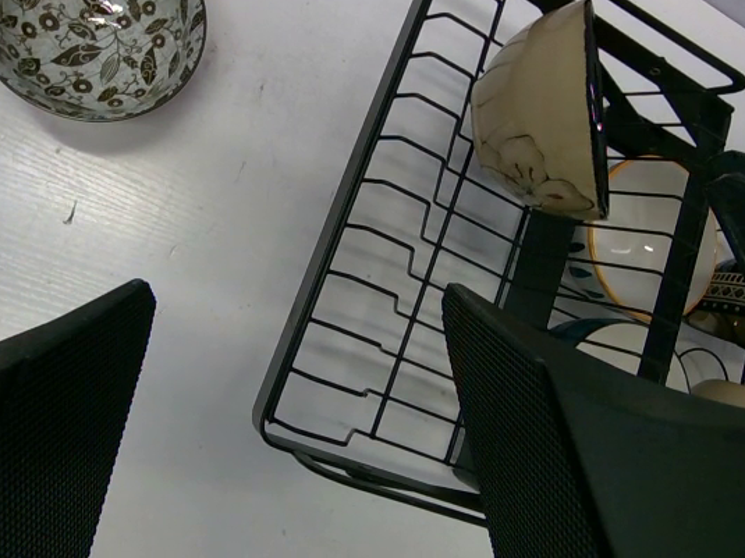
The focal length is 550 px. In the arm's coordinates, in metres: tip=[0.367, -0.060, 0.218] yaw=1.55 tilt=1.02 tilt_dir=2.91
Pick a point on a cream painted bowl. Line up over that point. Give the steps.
Cream painted bowl: pixel (536, 105)
Where the gripper would land: (200, 286)
Offset right in the image ≈ 0.124 m
Offset up in the image ≈ 0.083 m
Image right, in the arm's axes = (cos(yaw), sin(yaw)) = (cos(1.55), sin(1.55)) = (0.021, 1.000)
Image up, in the arm's axes = (-sin(yaw), cos(yaw)) = (-1.000, 0.021)
Move = offset right · image right + offset up · image up = 0.124 · (0.021, 1.000) + 0.083 · (-1.000, 0.021) = (-0.080, 0.126) m
New position = tip + move = (0.367, -0.060) + (-0.080, 0.126) = (0.287, 0.066) m
Length of the move = √((-0.080)² + 0.126²) = 0.149 m
Lined up before the move (within 0.02 m)? 0.149 ≥ 0.02, so no
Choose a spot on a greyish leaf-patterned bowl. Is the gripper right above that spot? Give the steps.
Greyish leaf-patterned bowl: pixel (88, 21)
Where the gripper would land: (200, 286)
Offset right in the image ≈ -0.074 m
Offset up in the image ≈ 0.158 m
Image right, in the arm's axes = (cos(yaw), sin(yaw)) = (cos(1.55), sin(1.55)) = (0.021, 1.000)
Image up, in the arm's axes = (-sin(yaw), cos(yaw)) = (-1.000, 0.021)
Move = offset right · image right + offset up · image up = -0.074 · (0.021, 1.000) + 0.158 · (-1.000, 0.021) = (-0.160, -0.071) m
New position = tip + move = (0.367, -0.060) + (-0.160, -0.071) = (0.207, -0.131) m
Length of the move = √((-0.160)² + (-0.071)²) = 0.175 m
Lined up (within 0.02 m)? 0.175 ≥ 0.02, so no
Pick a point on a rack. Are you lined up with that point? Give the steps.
Rack: pixel (357, 398)
Where the gripper would land: (200, 286)
Offset right in the image ≈ 0.109 m
Offset up in the image ≈ -0.075 m
Image right, in the arm's axes = (cos(yaw), sin(yaw)) = (cos(1.55), sin(1.55)) = (0.021, 1.000)
Image up, in the arm's axes = (-sin(yaw), cos(yaw)) = (-1.000, 0.021)
Move = offset right · image right + offset up · image up = 0.109 · (0.021, 1.000) + (-0.075) · (-1.000, 0.021) = (0.077, 0.107) m
New position = tip + move = (0.367, -0.060) + (0.077, 0.107) = (0.444, 0.047) m
Length of the move = √(0.077² + 0.107²) = 0.132 m
Lined up (within 0.02 m)? 0.132 ≥ 0.02, so no
